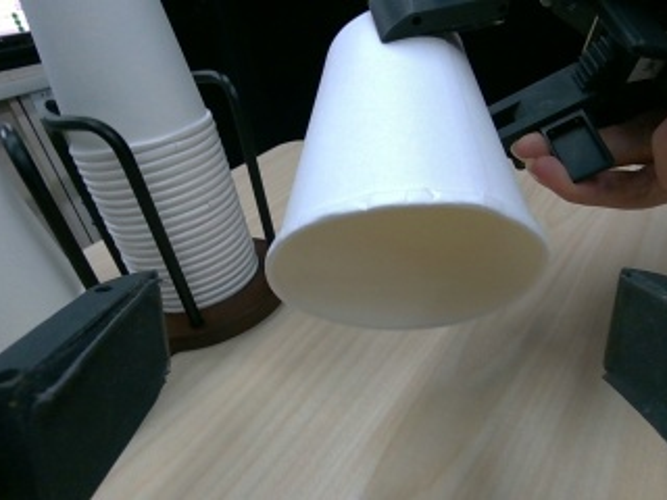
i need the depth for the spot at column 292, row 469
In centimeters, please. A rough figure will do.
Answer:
18 centimeters
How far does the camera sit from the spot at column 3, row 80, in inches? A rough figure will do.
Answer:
49 inches
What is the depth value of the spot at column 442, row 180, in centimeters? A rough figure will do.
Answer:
10 centimeters
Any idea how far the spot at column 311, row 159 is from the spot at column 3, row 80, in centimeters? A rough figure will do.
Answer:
150 centimeters
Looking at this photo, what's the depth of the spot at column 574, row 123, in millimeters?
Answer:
174 millimeters
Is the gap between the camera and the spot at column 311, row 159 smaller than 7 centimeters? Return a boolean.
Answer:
false
